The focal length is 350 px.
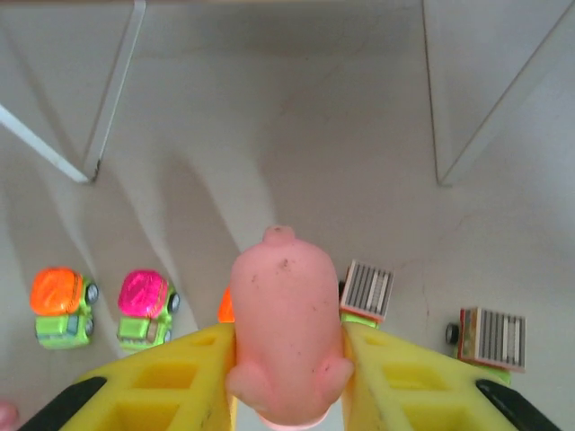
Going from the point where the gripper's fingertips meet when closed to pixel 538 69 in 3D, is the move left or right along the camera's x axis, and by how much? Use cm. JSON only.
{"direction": "right", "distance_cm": 11.0}

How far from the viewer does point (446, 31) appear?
31.5cm

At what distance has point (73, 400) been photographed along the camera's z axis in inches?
2.24

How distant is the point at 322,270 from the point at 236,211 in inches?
7.30

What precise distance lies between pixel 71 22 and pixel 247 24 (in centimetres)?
18.3

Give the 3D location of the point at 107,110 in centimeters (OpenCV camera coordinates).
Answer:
(-15.8, -9.3, 30.9)

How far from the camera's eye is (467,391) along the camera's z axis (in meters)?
0.059

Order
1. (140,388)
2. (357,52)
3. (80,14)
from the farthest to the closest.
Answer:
1. (80,14)
2. (357,52)
3. (140,388)

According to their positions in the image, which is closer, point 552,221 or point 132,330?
point 132,330

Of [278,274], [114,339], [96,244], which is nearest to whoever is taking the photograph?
[278,274]

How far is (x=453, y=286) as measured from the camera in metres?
0.235

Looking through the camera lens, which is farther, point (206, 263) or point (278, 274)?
point (206, 263)

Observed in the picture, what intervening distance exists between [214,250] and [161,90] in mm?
161

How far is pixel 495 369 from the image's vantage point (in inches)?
7.42

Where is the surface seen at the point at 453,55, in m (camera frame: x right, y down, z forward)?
(0.146, -0.140, 0.305)

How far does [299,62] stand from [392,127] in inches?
4.09

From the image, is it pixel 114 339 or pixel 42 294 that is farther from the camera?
pixel 114 339

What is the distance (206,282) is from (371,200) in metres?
0.134

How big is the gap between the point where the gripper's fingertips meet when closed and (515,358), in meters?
0.155

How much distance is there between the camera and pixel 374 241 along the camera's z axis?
0.250 m

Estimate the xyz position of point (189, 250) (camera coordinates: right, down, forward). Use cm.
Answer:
(-7.1, 2.6, 25.8)

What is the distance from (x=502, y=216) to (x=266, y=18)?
0.894ft

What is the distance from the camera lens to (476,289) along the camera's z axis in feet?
0.765

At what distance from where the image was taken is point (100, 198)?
0.280 m

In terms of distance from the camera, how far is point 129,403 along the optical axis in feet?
0.188

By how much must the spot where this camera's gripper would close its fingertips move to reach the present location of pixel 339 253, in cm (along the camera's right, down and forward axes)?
(3.6, -0.7, 15.5)

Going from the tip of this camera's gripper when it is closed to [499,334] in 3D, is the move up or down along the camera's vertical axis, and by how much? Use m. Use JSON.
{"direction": "down", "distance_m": 0.031}
